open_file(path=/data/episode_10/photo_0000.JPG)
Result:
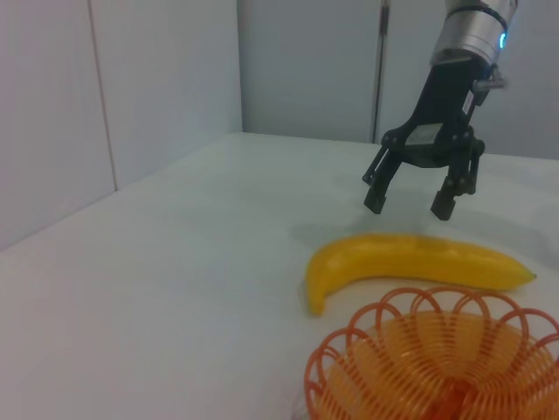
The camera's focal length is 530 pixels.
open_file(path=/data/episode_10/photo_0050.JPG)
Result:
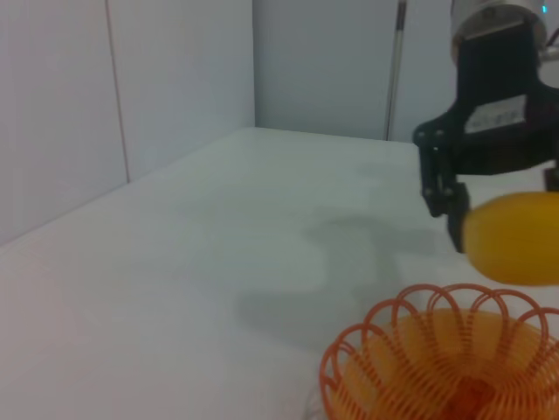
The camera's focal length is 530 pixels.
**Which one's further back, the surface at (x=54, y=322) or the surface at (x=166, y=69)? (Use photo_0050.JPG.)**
surface at (x=166, y=69)

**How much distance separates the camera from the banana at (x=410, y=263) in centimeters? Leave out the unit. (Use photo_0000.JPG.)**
45.8

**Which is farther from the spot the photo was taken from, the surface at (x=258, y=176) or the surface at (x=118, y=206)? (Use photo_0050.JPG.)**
surface at (x=258, y=176)

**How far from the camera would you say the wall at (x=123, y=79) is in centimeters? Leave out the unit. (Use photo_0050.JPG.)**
64.4

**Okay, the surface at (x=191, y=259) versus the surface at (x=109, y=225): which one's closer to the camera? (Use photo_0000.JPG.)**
surface at (x=191, y=259)

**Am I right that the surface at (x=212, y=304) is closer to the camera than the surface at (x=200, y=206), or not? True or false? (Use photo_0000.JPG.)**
true

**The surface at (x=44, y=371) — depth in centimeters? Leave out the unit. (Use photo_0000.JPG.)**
36.4

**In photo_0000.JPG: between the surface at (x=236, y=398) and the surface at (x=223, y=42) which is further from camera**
surface at (x=223, y=42)

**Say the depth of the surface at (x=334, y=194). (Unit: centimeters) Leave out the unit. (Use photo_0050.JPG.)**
64.8

